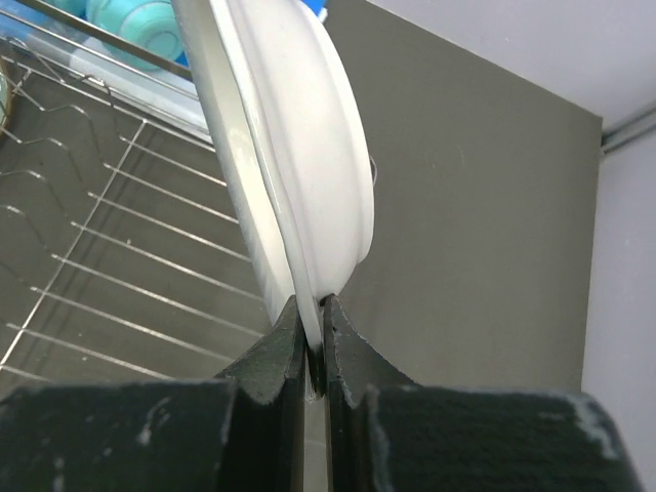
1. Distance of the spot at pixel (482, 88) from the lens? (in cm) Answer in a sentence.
The spot at pixel (482, 88) appears at a camera distance of 53.3 cm.
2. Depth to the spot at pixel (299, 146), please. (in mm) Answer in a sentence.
The depth of the spot at pixel (299, 146) is 115 mm.
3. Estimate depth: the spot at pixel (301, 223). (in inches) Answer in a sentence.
The spot at pixel (301, 223) appears at a camera distance of 4.6 in.
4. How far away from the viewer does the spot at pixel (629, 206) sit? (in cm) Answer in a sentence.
The spot at pixel (629, 206) is at a depth of 52.5 cm.
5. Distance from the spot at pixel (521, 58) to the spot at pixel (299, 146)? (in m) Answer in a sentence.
Measured point to point, the spot at pixel (299, 146) and the spot at pixel (521, 58) are 0.550 m apart.
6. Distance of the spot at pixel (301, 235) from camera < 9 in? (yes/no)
yes
